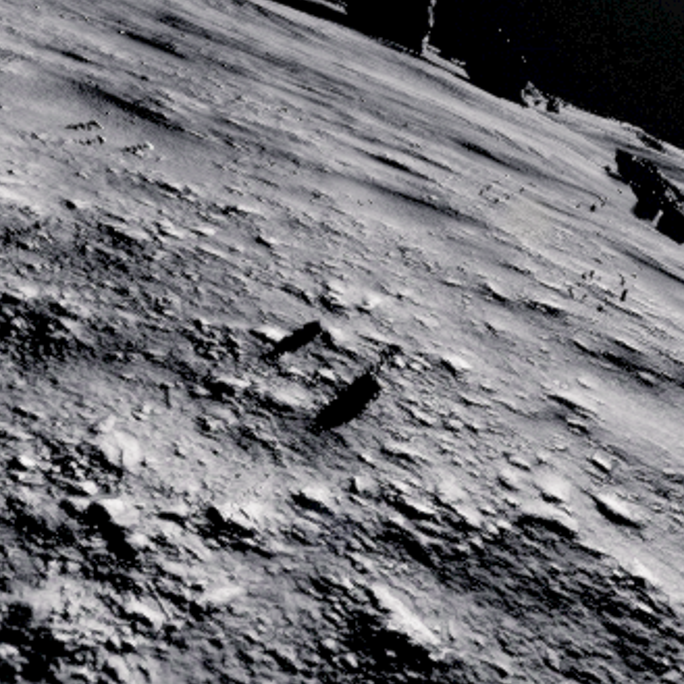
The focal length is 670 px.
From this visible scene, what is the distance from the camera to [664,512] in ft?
4.76

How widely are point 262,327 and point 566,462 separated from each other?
33.3 inches

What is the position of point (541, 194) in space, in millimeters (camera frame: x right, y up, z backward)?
(2190, 1603, -6990)

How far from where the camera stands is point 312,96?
7.88 meters

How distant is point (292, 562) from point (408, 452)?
442 mm

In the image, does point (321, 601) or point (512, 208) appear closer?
point (321, 601)

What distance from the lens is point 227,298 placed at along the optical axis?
1896 mm

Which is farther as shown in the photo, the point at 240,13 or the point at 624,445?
the point at 240,13

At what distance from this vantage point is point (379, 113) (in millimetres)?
8855

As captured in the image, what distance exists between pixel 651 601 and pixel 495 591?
33 cm

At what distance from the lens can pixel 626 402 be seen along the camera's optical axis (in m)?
2.00

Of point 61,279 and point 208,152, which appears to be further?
point 208,152

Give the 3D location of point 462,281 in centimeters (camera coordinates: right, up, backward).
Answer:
(51, 25, -271)

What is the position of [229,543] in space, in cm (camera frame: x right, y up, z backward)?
(-16, -31, -105)

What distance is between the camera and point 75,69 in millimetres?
4505

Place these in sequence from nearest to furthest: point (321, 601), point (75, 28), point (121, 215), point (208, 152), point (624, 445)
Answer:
point (321, 601) → point (624, 445) → point (121, 215) → point (208, 152) → point (75, 28)

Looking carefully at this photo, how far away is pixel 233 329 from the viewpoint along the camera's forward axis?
1729mm

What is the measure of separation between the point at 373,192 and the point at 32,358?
2721 millimetres

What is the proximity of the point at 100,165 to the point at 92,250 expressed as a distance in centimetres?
91

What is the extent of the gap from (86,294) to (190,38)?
30.7 ft

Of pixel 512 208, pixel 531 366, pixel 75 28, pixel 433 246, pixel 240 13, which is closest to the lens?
pixel 531 366

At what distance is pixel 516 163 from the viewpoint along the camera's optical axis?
900 centimetres

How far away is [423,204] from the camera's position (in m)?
3.94
